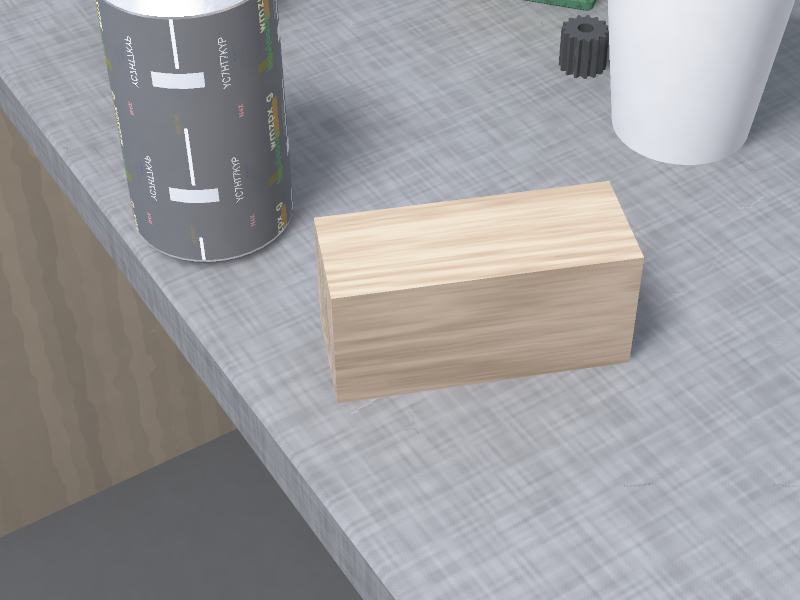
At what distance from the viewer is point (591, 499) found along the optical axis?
49.5 cm

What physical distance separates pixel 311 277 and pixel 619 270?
132 mm

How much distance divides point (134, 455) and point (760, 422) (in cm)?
122.9

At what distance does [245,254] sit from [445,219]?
0.099 metres

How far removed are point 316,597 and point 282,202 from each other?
3.408 feet

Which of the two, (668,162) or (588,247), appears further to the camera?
(668,162)

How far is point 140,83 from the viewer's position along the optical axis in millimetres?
524

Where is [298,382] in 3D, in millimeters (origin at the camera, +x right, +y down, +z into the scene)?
(-38, 31, 536)

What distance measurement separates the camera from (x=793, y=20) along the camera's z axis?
0.709 metres

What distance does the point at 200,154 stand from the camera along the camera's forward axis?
0.542 m

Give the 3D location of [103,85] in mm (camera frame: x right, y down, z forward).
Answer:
(-138, -100, 675)

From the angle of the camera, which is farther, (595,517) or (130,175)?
(130,175)

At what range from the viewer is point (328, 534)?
506 millimetres

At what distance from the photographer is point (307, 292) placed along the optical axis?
0.571 metres

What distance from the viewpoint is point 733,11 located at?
56.3 centimetres

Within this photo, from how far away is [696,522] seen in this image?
0.488m

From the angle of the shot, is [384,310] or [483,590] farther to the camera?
[384,310]
